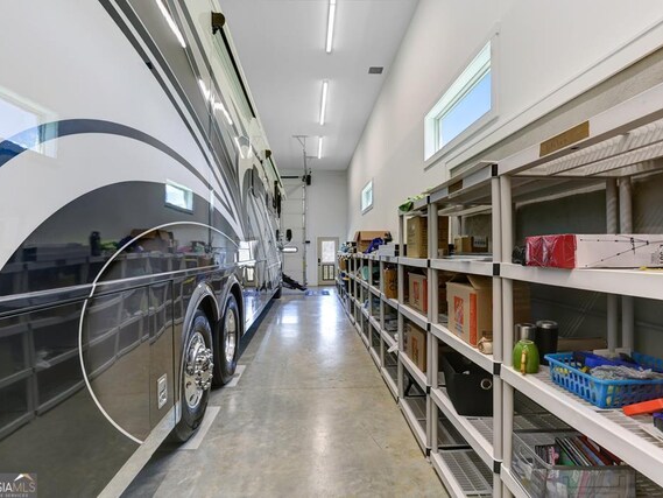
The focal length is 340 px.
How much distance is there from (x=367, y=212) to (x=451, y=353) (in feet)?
18.2

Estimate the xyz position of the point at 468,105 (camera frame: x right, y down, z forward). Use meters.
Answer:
(1.17, -1.22, 2.86)

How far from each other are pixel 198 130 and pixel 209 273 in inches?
36.2

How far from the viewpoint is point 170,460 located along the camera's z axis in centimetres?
201

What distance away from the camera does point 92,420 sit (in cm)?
111

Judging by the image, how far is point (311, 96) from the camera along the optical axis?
6.55m

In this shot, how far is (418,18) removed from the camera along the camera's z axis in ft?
13.2

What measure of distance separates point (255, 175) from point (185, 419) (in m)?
3.14

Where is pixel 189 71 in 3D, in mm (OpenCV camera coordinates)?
(-837, -1046, 2000)

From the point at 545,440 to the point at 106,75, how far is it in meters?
2.39

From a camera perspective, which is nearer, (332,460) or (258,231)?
(332,460)

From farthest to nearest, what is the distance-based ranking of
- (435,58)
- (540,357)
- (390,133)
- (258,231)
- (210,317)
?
1. (390,133)
2. (258,231)
3. (435,58)
4. (210,317)
5. (540,357)

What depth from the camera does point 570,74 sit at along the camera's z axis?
1.60 meters

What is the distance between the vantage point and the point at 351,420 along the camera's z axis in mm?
2485

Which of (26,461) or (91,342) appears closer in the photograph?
(26,461)

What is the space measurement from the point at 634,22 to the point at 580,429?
58.1 inches

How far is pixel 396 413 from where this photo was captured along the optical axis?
2596 mm

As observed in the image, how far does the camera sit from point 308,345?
4431 mm

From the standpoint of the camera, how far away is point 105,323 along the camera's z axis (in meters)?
1.19

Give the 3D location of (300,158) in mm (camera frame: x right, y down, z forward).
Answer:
(-985, -2873, 10653)

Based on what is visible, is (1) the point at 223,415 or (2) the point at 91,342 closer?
(2) the point at 91,342

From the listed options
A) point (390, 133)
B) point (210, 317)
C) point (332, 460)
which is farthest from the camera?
point (390, 133)

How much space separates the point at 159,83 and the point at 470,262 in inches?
66.5
